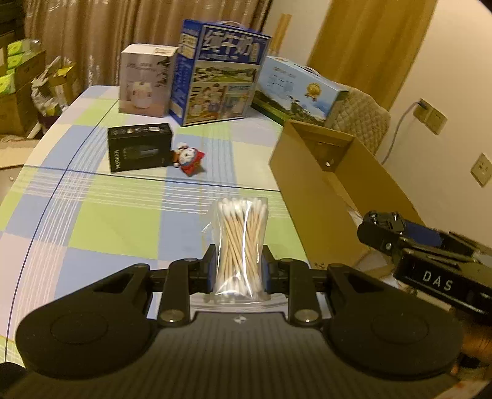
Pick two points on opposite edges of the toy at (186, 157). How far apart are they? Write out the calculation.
Actual size ≈ 4.7 cm
Opposite edges: (180, 168), (192, 148)
Apparent size = √((192 - 180)² + (168 - 148)²) = 23 px
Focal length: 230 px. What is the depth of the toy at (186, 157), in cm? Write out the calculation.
Distance = focal length · actual size / apparent size = 230 · 4.7 / 23 = 47.0 cm
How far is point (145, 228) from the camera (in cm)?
34.1
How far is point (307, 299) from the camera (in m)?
0.07
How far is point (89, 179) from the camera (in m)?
0.37
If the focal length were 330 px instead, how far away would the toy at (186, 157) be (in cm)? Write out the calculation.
Distance = focal length · actual size / apparent size = 330 · 4.7 / 23 = 67.4 cm
